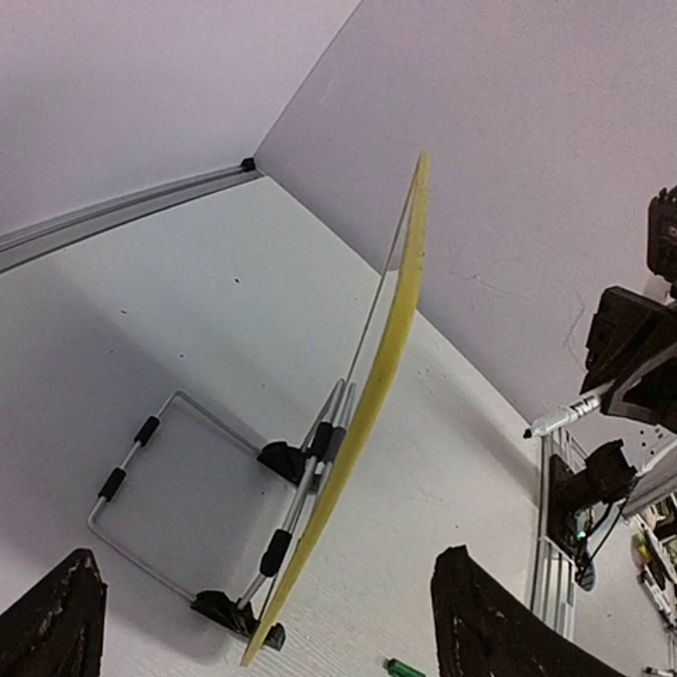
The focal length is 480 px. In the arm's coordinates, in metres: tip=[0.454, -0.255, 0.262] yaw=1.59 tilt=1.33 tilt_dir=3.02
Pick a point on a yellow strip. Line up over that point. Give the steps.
Yellow strip: pixel (405, 299)
Spot straight below the gripper: (78, 667)
Error right in the image: about 0.022 m
Error up in the image: about 0.068 m
Image right, in the arm's axes = (cos(yaw), sin(yaw)) = (cos(1.59), sin(1.59)) = (-0.019, 1.000)
Image up, in the arm's axes = (-sin(yaw), cos(yaw)) = (-1.000, -0.019)
Move = error right * image right + error up * image up = 0.022 * (-0.019, 1.000) + 0.068 * (-1.000, -0.019) = (-0.068, 0.021) m
New position = tip + move = (0.454, -0.255) + (-0.068, 0.021) = (0.386, -0.234) m
Length of the move = sqrt((-0.068)^2 + 0.021^2) = 0.071 m
Lined up to begin with (within 0.02 m)? 0.071 >= 0.02, so no
